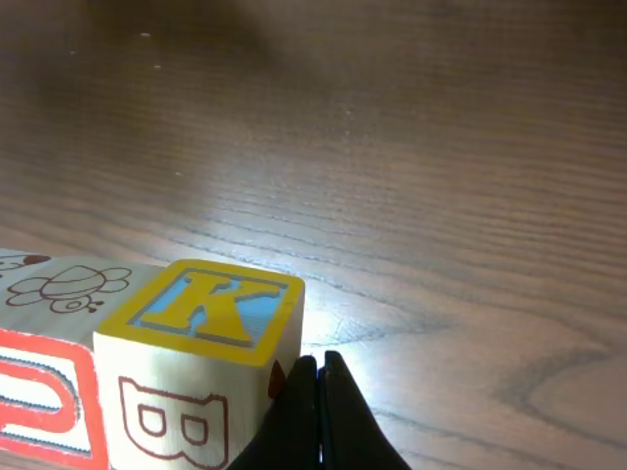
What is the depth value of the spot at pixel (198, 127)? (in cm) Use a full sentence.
Relative to the camera, the spot at pixel (198, 127) sits at a depth of 23.5 centimeters.

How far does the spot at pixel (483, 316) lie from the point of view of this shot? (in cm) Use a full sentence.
The camera is separated from the spot at pixel (483, 316) by 23.2 centimeters.

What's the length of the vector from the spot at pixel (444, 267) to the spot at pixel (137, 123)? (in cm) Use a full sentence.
The Euclidean distance from the spot at pixel (444, 267) to the spot at pixel (137, 123) measures 18.7 centimeters.

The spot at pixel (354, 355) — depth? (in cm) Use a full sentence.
In this image, the depth of the spot at pixel (354, 355) is roughly 24.5 centimeters.

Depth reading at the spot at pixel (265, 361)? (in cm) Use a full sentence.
The camera is separated from the spot at pixel (265, 361) by 7.4 centimeters.

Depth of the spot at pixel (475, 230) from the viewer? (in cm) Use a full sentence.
The camera sees the spot at pixel (475, 230) at a depth of 22.5 centimeters.

